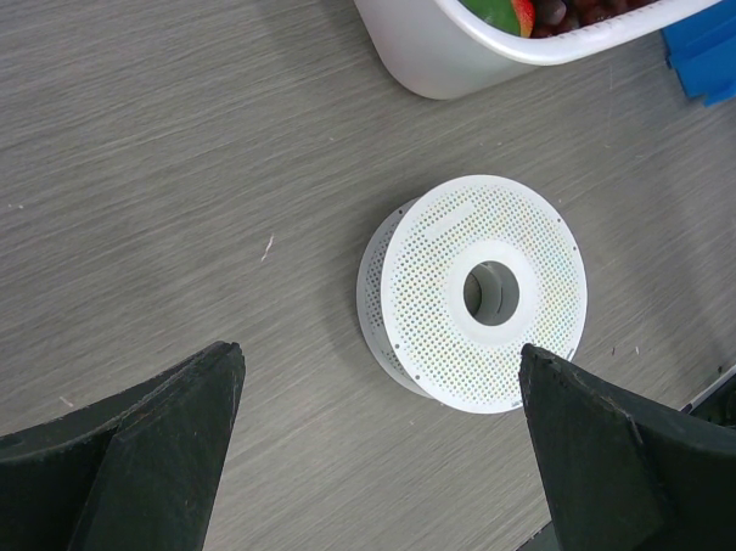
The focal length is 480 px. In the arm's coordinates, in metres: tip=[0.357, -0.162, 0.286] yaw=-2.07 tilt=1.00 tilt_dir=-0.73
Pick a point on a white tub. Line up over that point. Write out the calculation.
White tub: pixel (439, 49)
Going straight down, the gripper lands at: (274, 341)
Gap right in the picture ≈ 0.100 m
Gap up in the picture ≈ 0.215 m
Picture right, in the arm's axes = (cos(yaw), sin(yaw)) = (cos(-2.07), sin(-2.07)) = (-0.479, -0.878)
Picture up, in the arm's axes = (-sin(yaw), cos(yaw)) = (0.878, -0.479)
Move = gap right × picture right + gap up × picture up = 0.100 × (-0.479, -0.878) + 0.215 × (0.878, -0.479) = (0.141, -0.191) m
New position = tip + move = (0.357, -0.162) + (0.141, -0.191) = (0.498, -0.353) m
Distance to move = √(0.141² + (-0.191)²) = 0.237 m
Lined up before moving (within 0.02 m)? 0.237 ≥ 0.02, so no
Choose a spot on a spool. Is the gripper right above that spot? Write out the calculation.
Spool: pixel (431, 307)
Going straight down, the gripper lands at: (274, 341)
Gap right in the picture ≈ 0.111 m
Gap up in the picture ≈ 0.028 m
Picture right, in the arm's axes = (cos(yaw), sin(yaw)) = (cos(-2.07), sin(-2.07)) = (-0.479, -0.878)
Picture up, in the arm's axes = (-sin(yaw), cos(yaw)) = (0.878, -0.479)
Move = gap right × picture right + gap up × picture up = 0.111 × (-0.479, -0.878) + 0.028 × (0.878, -0.479) = (-0.029, -0.111) m
New position = tip + move = (0.357, -0.162) + (-0.029, -0.111) = (0.328, -0.273) m
Distance to move = √((-0.029)² + (-0.111)²) = 0.115 m
Lined up (within 0.02 m)? 0.115 ≥ 0.02, so no
